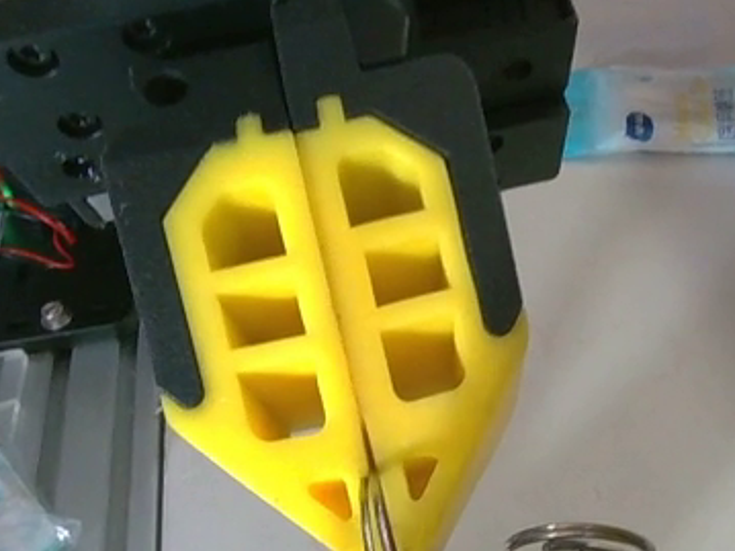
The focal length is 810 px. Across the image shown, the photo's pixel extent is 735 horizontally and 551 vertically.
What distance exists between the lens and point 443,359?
110mm

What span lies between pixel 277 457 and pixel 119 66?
0.203ft

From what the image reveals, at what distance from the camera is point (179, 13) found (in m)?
0.118

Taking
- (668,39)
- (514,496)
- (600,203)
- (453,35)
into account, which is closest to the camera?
(453,35)

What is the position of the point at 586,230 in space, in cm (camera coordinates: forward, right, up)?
(40.1, 11.1, 2.3)

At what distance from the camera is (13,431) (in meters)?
0.346

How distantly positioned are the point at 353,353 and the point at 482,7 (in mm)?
71

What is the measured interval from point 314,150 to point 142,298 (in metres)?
0.030

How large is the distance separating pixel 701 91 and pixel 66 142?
40.5 centimetres

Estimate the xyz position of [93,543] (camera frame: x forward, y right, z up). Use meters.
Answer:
(0.309, -0.103, -0.102)

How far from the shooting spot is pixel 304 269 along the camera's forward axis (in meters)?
0.107

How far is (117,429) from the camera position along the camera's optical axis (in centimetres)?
34.6

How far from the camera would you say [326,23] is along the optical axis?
0.116 metres

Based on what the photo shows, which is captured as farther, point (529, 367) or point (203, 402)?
point (529, 367)

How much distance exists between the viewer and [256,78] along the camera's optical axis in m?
0.120

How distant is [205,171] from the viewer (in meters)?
0.111

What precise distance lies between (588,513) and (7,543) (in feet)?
0.706

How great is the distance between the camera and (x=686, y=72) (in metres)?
0.474

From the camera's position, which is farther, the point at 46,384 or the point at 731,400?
the point at 46,384

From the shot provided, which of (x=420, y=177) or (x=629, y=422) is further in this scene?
(x=629, y=422)

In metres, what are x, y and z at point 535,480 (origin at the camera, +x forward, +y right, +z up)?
(0.306, 0.066, -0.080)

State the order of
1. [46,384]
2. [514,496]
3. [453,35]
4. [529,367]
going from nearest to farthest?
[453,35] < [514,496] < [529,367] < [46,384]

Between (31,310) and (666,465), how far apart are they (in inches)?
11.43
